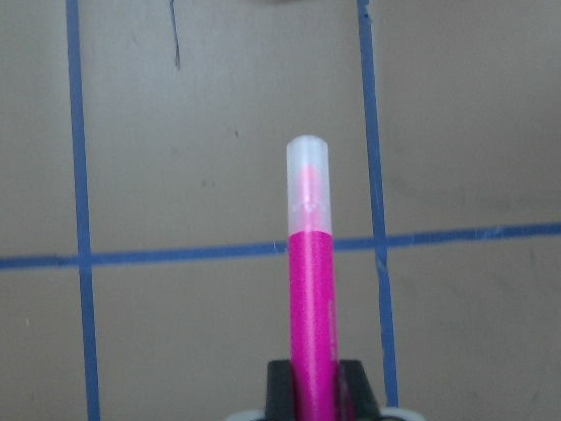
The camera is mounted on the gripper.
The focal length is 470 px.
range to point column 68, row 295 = 38 cm
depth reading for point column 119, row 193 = 38 cm
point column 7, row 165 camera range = 38 cm
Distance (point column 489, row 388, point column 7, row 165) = 43 cm
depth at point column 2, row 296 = 38 cm
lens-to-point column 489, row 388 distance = 37 cm
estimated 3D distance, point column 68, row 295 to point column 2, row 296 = 5 cm
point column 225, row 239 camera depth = 38 cm
